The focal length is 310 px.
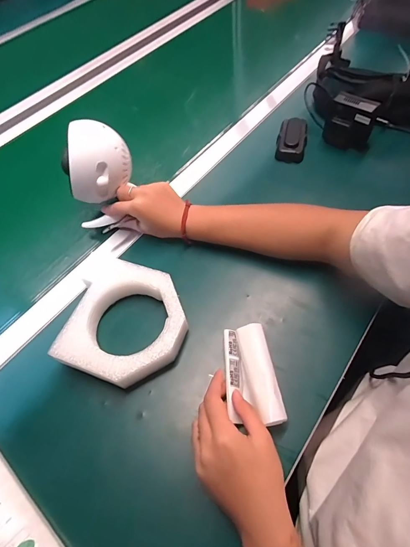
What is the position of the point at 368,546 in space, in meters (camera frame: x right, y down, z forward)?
(0.130, 0.216, 0.243)

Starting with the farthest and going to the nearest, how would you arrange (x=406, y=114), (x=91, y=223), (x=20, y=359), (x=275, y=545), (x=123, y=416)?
(x=406, y=114) > (x=91, y=223) > (x=20, y=359) > (x=123, y=416) > (x=275, y=545)

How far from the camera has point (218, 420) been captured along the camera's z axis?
11.50 inches

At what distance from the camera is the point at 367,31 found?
31.49 inches

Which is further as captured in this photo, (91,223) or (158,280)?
(91,223)

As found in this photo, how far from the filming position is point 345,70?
59.3 cm

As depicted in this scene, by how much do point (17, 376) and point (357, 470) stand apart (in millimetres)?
393

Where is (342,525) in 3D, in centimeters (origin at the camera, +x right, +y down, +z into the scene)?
(12.4, 22.7, 27.7)

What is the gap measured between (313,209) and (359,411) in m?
0.257

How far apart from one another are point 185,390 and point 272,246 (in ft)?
0.730

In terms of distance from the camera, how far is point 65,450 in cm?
33.5

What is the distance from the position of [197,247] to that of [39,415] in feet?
0.965

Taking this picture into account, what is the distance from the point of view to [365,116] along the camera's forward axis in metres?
0.509

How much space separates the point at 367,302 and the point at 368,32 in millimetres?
813

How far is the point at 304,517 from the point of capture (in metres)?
0.374

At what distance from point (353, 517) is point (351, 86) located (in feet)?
2.215

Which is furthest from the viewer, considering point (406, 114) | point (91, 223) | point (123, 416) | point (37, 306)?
point (406, 114)

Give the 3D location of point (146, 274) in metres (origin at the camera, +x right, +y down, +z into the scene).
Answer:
(-0.077, 0.001, 0.407)

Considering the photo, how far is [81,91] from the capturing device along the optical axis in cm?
81.8

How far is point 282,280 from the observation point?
16.72 inches

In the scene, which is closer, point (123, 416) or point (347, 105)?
point (123, 416)

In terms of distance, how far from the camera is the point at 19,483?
318mm

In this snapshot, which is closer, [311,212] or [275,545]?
[275,545]
